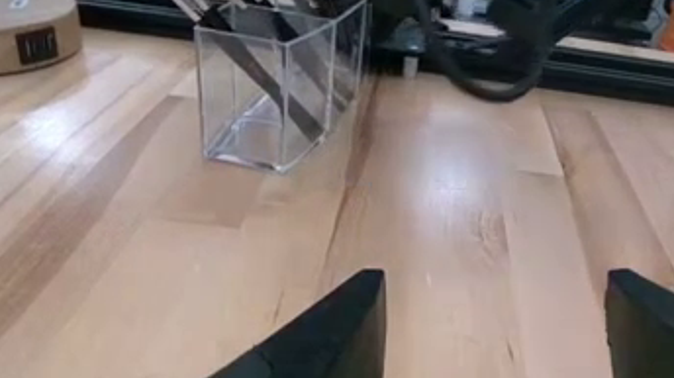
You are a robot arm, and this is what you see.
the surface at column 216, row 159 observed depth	0.391 meters
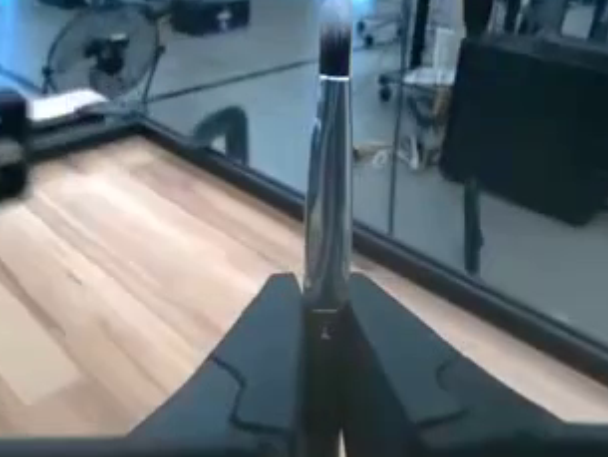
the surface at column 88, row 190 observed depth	0.628 meters
